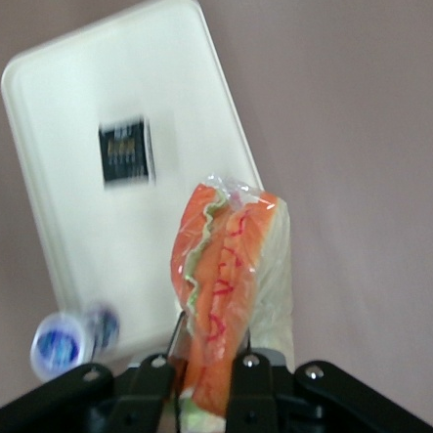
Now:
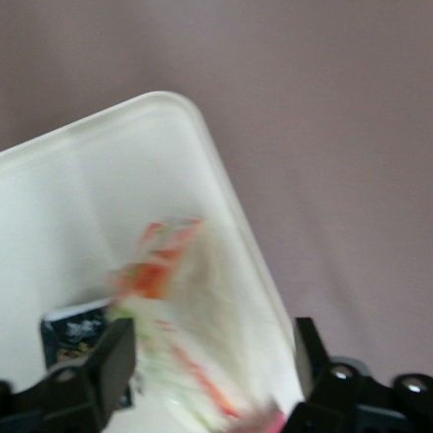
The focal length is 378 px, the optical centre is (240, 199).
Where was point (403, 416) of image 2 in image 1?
on the gripper
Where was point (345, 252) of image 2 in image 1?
[292, 107]
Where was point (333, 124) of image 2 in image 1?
[293, 22]
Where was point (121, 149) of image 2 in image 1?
[152, 35]
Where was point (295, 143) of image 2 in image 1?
[266, 34]
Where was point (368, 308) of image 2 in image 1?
[304, 144]
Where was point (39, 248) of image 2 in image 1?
[99, 96]
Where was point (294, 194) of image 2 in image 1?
[262, 68]
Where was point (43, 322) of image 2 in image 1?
[100, 131]
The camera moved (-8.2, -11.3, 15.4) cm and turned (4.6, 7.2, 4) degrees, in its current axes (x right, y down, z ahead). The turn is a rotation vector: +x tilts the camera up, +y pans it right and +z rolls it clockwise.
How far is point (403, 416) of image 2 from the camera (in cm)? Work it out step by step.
In image 1: it moves with the camera, so can't triangulate
Depth ≈ 9.2 cm
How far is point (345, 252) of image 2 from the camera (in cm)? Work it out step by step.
In image 1: (292, 107)
Lens distortion: small
With the camera's turn undone = (292, 107) rotated by (-4.6, -7.2, -4) degrees = (238, 138)
Parallax in y = 138 − 252 = -114 px
Pixels from centre = 138 − 199 = -61 px
Depth = (focal length × move down − pixels from centre × move ahead) / parallax = (378 × (-11.3) − (-61) × 15.4) / (-114) = (-4271.4 − (-939.4)) / (-114) = -3332 / (-114) = 29.2 cm
